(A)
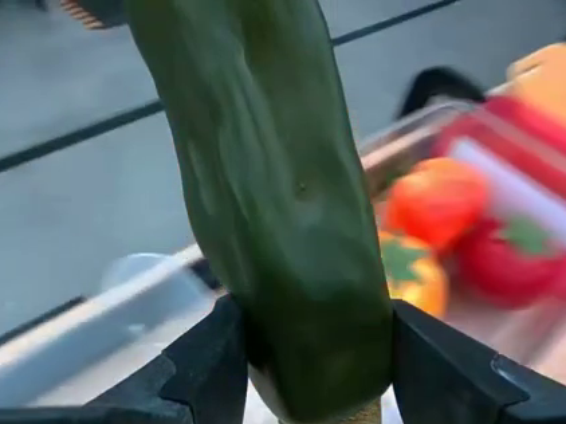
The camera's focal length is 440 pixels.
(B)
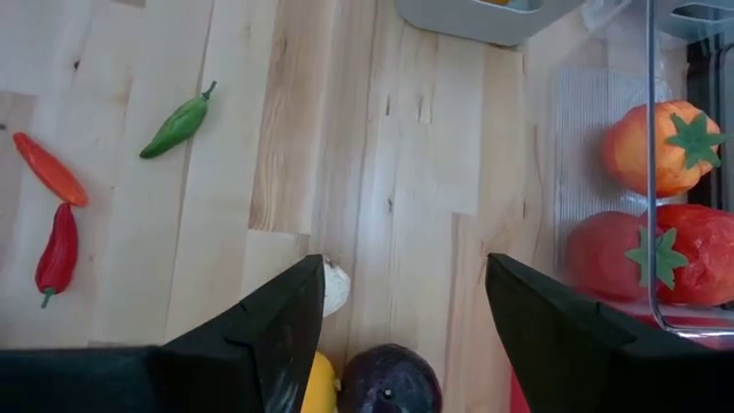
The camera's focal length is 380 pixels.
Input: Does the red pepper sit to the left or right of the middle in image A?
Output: Right.
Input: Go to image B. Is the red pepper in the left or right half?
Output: Left.
